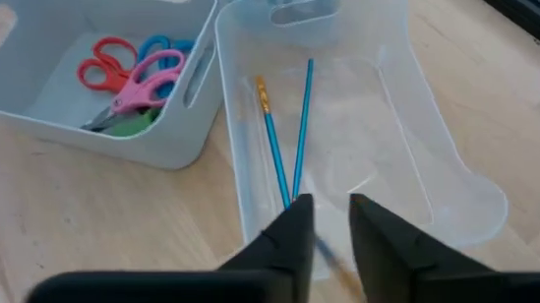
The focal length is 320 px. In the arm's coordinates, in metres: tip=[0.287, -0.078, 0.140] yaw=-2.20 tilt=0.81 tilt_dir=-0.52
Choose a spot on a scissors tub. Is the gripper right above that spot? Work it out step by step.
Scissors tub: pixel (36, 95)
Going straight down, the gripper lands at: (336, 257)
Gap right in the image: about -0.274 m
Gap up in the image: about 0.146 m
Image right, in the arm's axes = (cos(yaw), sin(yaw)) = (cos(-2.20), sin(-2.20)) = (-0.589, -0.808)
Image up, in the arm's axes = (-sin(yaw), cos(yaw)) = (0.808, -0.589)
Move = gap right * image right + gap up * image up = -0.274 * (-0.589, -0.808) + 0.146 * (0.808, -0.589) = (0.279, 0.135) m
Goal = tip + move = (0.287, -0.078) + (0.279, 0.135) = (0.566, 0.057) m
Length of the move = sqrt(0.279^2 + 0.135^2) = 0.310 m
Lined up (within 0.02 m)? 0.310 >= 0.02, so no
